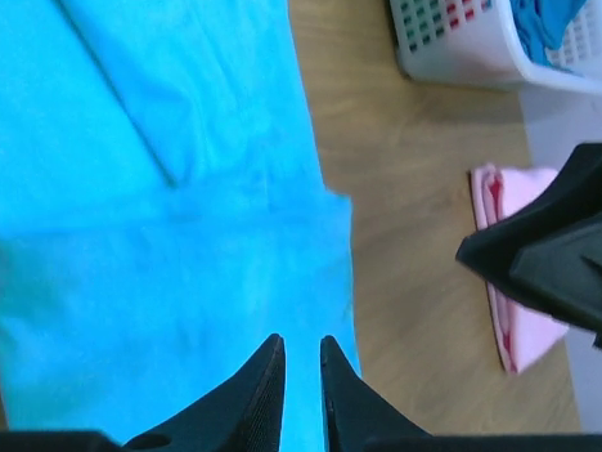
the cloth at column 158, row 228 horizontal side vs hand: left
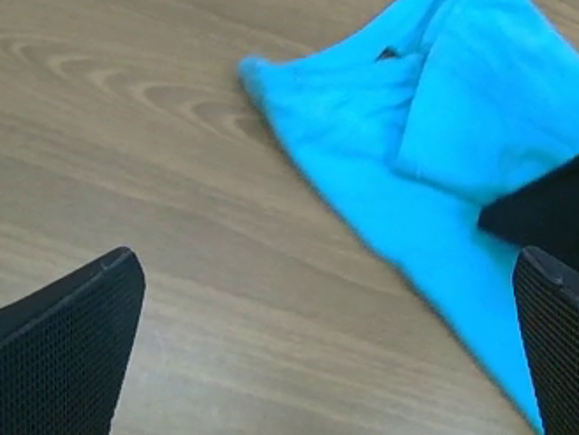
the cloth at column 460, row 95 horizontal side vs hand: right
